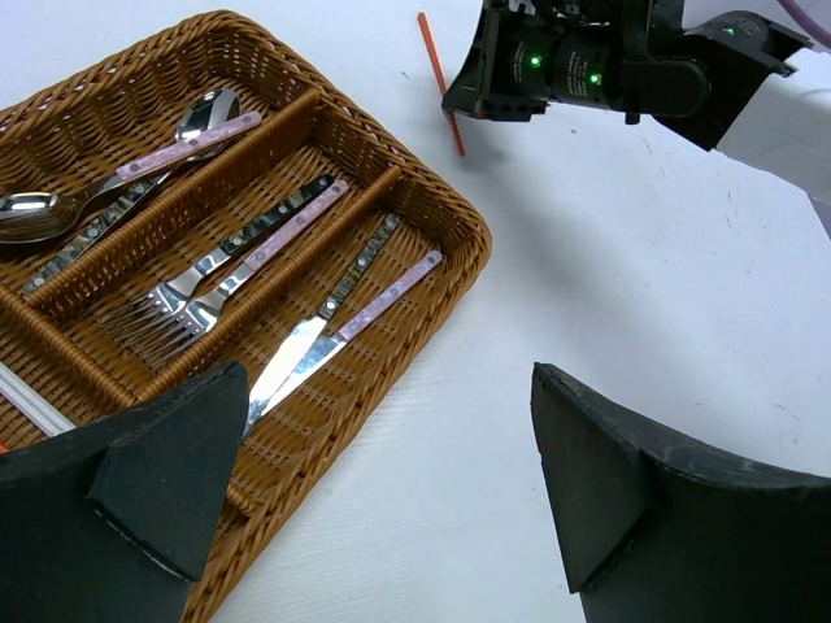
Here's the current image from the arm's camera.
In 3D, how far are the fingertips from the thin silver-white chopstick at pixel (26, 396)?
=> Roughly 27.6 centimetres.
Depth to the brown woven wicker cutlery tray at pixel (469, 244), please.
=> Roughly 40.9 centimetres.
Should the end effector go left or right so it's aligned with the brown woven wicker cutlery tray at pixel (469, 244)?
=> Right.
